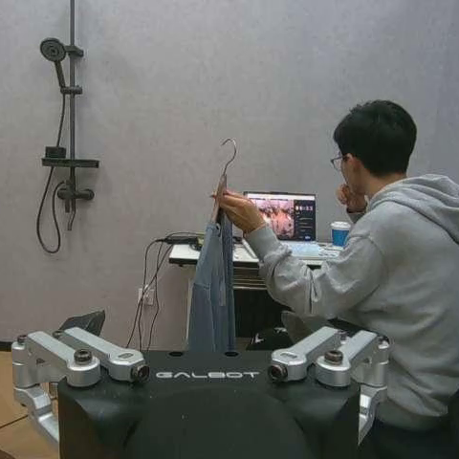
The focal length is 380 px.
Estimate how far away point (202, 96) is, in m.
1.874
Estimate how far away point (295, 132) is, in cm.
186.9
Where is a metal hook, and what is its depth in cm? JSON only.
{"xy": [229, 139], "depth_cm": 179.9}
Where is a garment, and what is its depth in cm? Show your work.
Pixel: (406, 274)
Endpoints: (361, 216), (433, 423)
Size in the image = sqrt((433 - 361)**2 + (423 - 216)**2) = 219 px
True size ~ 52.1 cm
Depth = focal length * true size / size in the image = 380 * 52.1 / 219 = 90.4 cm
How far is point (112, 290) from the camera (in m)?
2.074
